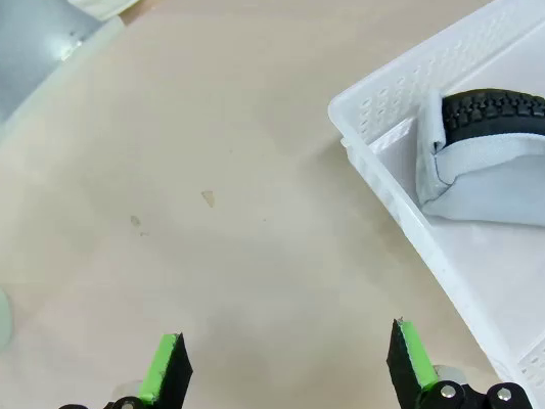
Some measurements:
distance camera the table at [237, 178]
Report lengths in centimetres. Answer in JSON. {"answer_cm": 25.9}
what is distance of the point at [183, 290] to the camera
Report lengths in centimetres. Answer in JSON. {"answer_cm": 25.0}
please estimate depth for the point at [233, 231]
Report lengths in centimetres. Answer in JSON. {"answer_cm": 25.3}
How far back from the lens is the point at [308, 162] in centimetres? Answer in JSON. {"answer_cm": 25.4}
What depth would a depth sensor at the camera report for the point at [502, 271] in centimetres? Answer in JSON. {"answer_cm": 21.9}
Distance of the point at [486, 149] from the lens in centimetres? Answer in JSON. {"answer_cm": 17.8}
